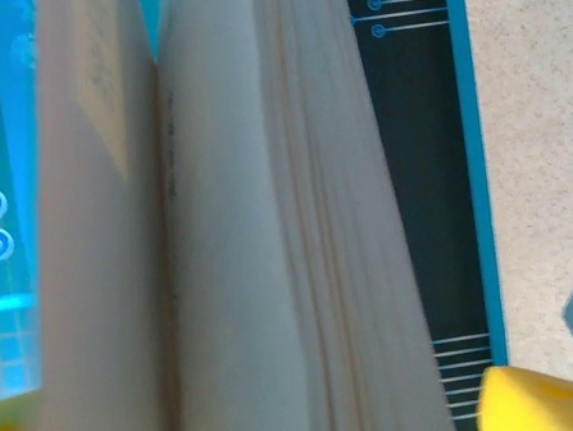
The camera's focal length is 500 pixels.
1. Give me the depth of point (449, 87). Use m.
~0.671 m
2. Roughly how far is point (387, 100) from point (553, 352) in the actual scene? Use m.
~0.366 m
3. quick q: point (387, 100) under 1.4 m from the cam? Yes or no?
yes
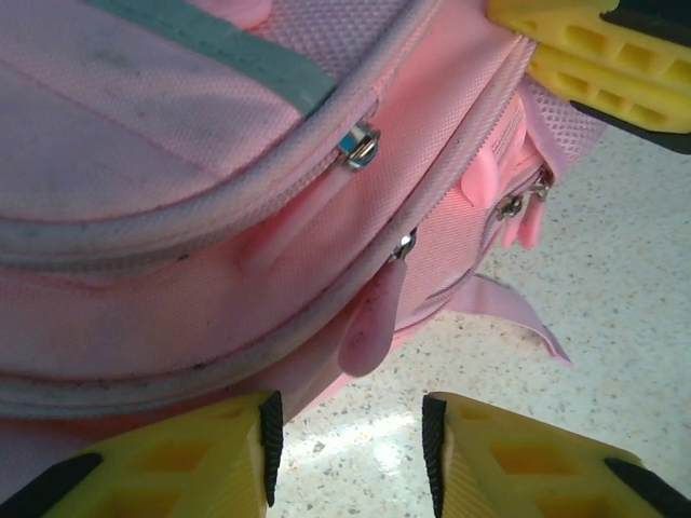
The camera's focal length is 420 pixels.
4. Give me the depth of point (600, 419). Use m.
~0.274 m
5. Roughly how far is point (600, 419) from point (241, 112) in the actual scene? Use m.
~0.303 m
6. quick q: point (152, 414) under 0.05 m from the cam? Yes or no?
no
